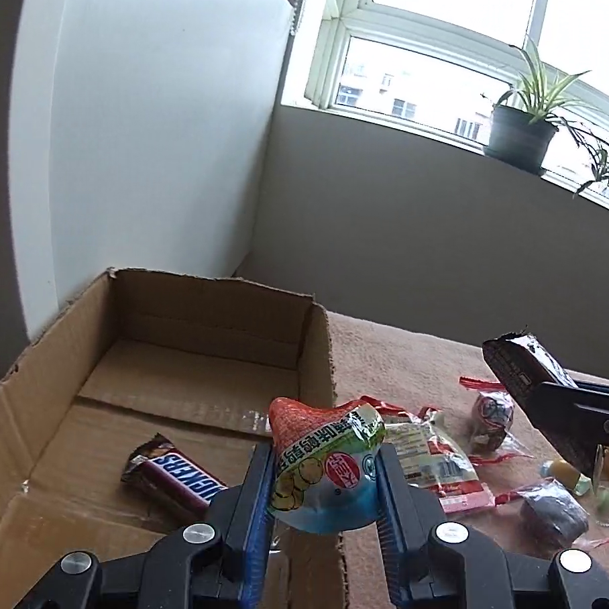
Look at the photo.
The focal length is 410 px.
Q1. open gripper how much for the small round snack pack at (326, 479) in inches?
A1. My estimate is 1.0 inches.

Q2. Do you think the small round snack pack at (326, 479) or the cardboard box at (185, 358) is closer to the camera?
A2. The small round snack pack sits closer.

